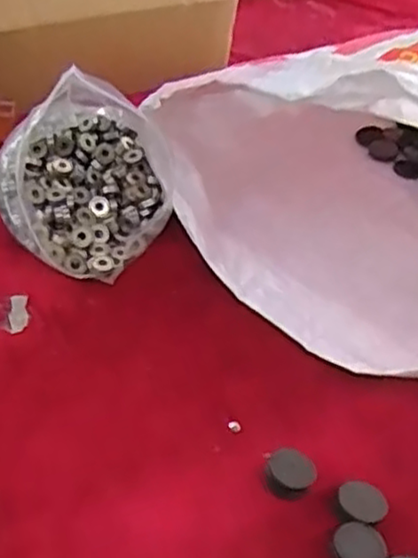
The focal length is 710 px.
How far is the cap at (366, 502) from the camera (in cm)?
49.7
